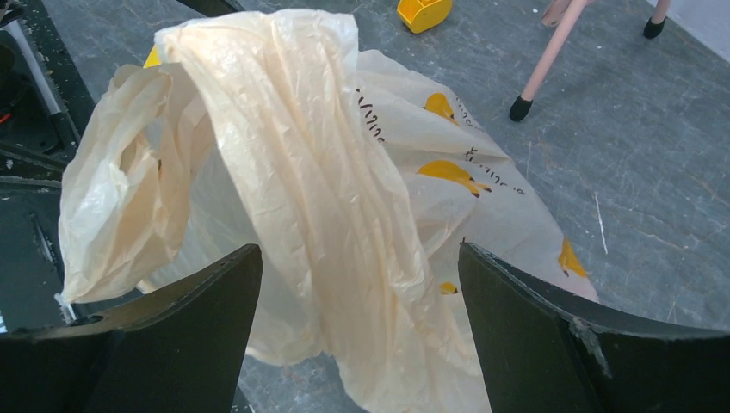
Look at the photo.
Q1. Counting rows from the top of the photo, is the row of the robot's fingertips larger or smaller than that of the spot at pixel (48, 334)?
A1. The row number is smaller for the robot's fingertips.

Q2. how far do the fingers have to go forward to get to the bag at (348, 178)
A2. That'd be 6 millimeters.

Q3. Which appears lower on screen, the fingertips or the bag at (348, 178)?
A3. In the frame, the fingertips appear lower than the bag at (348, 178).

